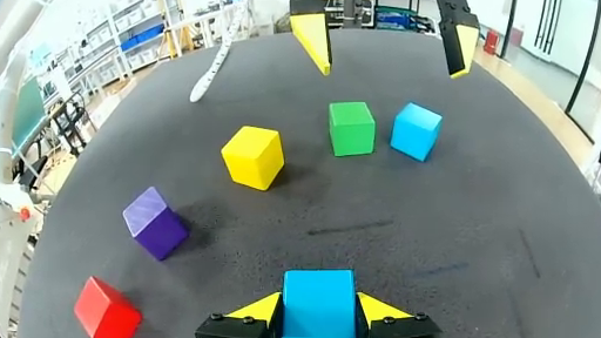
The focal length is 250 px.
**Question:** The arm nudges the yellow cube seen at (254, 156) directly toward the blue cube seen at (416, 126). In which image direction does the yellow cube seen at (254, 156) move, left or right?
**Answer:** Right.

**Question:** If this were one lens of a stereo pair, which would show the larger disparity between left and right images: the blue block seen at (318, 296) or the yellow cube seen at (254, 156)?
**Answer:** The blue block.

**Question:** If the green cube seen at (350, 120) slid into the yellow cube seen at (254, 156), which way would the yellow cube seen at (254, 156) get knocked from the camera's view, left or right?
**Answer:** Left.

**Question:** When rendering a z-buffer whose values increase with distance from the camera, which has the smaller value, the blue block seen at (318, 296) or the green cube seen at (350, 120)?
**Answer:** The blue block.

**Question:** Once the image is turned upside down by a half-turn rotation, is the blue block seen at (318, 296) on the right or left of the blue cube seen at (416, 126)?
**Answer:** Right.

